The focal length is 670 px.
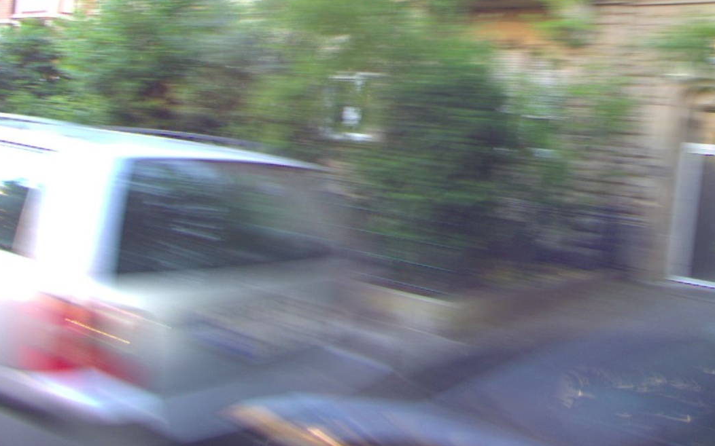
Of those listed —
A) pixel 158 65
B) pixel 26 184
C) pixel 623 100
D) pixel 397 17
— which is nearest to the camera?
pixel 26 184

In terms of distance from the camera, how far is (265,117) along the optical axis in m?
7.89

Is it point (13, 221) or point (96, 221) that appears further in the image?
point (13, 221)

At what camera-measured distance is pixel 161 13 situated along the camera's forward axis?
9488 mm

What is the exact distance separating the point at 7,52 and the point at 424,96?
8.53 meters

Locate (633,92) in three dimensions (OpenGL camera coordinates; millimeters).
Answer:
(4575, 2082, -10517)

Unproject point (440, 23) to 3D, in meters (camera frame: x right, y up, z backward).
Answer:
(0.89, 2.07, -7.07)

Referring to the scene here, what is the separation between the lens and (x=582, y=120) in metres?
9.53

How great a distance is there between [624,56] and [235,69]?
20.9 feet

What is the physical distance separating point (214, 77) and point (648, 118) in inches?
269

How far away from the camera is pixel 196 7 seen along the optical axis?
8845mm

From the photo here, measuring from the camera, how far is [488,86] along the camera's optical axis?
238 inches

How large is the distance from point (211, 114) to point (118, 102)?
1.57m

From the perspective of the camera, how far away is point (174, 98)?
8.30 meters

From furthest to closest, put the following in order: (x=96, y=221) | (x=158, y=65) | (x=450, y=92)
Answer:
(x=158, y=65) → (x=450, y=92) → (x=96, y=221)

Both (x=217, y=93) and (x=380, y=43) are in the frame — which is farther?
(x=217, y=93)

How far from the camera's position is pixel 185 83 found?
8.44m

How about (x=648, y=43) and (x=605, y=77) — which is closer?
(x=648, y=43)

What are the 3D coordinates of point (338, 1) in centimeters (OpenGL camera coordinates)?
(-16, 187, -586)

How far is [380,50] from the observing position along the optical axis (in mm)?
5908

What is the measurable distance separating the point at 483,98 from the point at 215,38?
3218 millimetres

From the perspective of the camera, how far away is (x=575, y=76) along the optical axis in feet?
36.3

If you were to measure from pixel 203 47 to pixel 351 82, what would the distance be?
229cm
